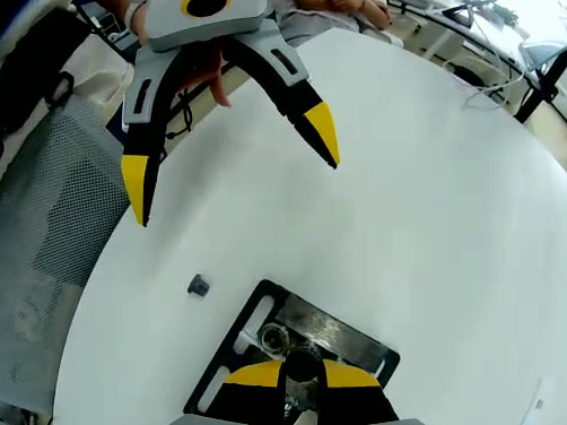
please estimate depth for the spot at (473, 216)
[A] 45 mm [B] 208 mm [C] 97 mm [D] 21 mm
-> B
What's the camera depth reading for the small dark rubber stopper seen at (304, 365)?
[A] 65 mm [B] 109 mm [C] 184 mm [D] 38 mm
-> B
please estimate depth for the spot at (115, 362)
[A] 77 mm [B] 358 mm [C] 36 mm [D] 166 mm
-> D
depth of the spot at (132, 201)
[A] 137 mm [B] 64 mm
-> A
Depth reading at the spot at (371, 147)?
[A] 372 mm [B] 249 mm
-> B
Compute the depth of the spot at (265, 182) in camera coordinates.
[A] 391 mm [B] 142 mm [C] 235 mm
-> C
